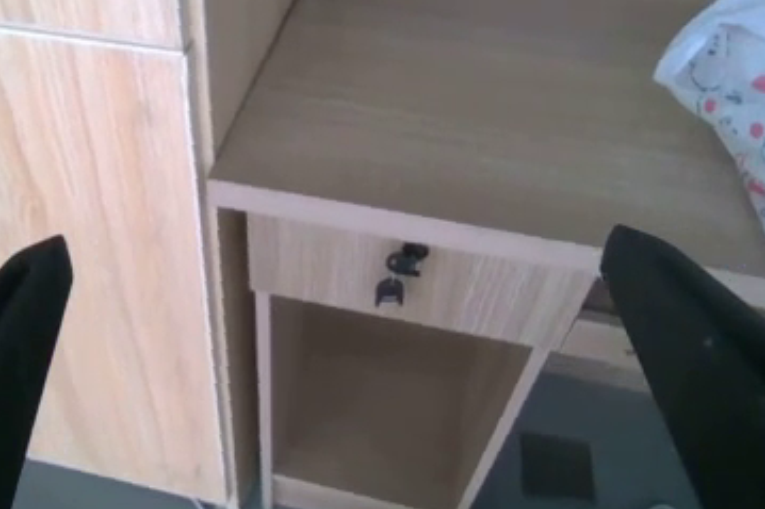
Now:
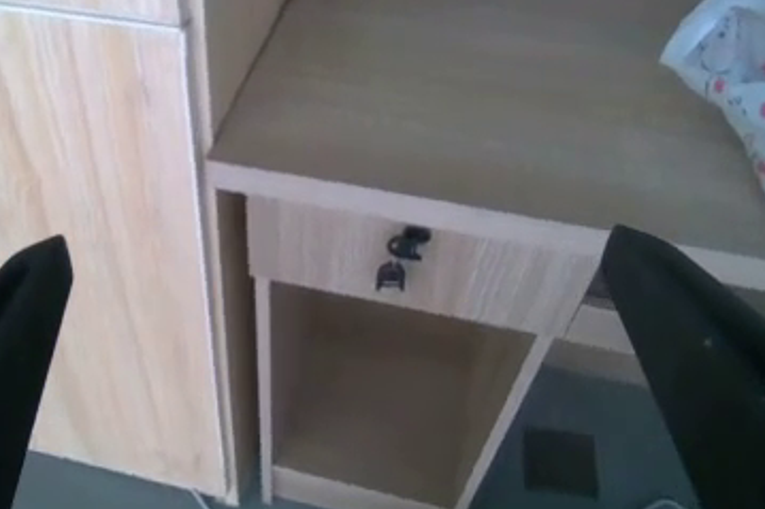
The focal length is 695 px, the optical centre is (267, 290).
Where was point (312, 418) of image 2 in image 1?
[311, 426]
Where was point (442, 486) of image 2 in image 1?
[441, 494]
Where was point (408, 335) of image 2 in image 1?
[406, 343]
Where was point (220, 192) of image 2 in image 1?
[221, 210]
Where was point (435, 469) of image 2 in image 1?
[434, 477]
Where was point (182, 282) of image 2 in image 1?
[183, 296]
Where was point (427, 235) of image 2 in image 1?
[425, 252]
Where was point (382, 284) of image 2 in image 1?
[381, 299]
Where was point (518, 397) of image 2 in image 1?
[516, 407]
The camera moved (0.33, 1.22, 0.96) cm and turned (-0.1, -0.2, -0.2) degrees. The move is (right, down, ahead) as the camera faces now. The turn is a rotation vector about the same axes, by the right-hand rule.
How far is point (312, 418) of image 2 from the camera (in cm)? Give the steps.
Same point in image 1: (311, 426)
Lens distortion: small
Without the rotation = (311, 426) rotated by (0.1, 0.2, 0.2) degrees = (313, 425)
Shift in y = 425 - 418 = 7 px, too small to triangulate
Depth by eye ≈ 105.9 cm
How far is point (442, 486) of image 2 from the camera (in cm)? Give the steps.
Same point in image 1: (441, 494)
Lens distortion: small
Without the rotation = (441, 494) rotated by (0.1, 0.2, 0.2) degrees = (443, 493)
Shift in y = 493 - 486 = 7 px, too small to triangulate
Depth by eye ≈ 99.5 cm
